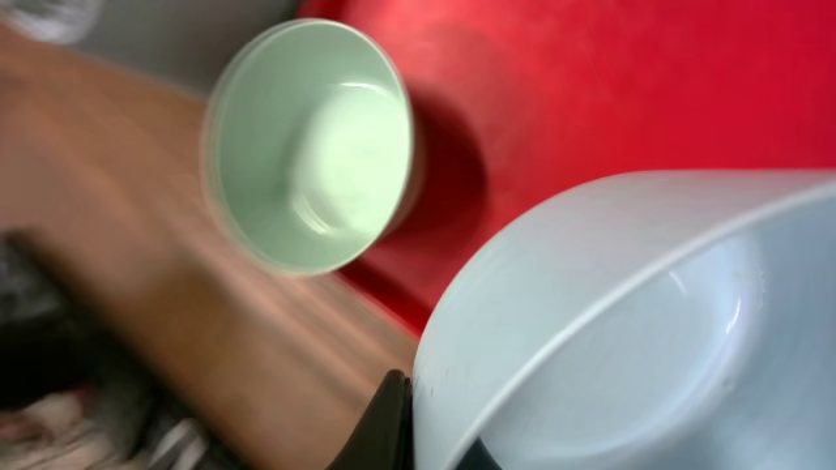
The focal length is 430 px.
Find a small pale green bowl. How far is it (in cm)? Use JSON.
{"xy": [308, 132], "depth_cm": 24.9}
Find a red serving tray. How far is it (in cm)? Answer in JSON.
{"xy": [572, 92], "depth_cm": 19.5}
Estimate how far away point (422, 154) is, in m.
0.215
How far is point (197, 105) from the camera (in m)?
0.290
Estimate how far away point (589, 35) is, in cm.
19.2
